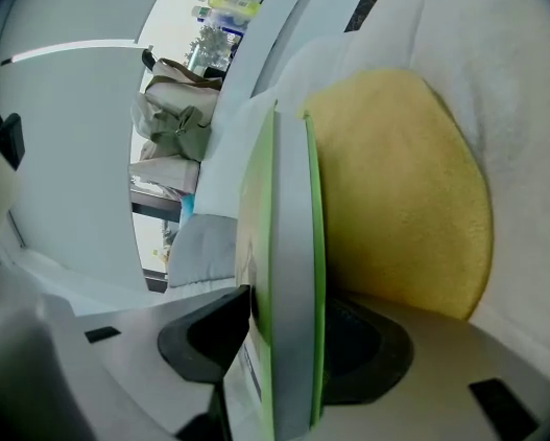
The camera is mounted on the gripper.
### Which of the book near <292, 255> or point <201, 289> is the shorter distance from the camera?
The book near <292, 255>

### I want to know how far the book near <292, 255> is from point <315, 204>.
32 millimeters

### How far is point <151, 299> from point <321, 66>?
1846 millimeters

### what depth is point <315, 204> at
90 millimeters

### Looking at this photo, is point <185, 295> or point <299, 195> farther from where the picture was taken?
Point <185, 295>

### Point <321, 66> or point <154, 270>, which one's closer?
Point <321, 66>

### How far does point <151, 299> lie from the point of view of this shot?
1180 millimeters

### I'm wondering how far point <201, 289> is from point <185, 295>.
57 millimeters

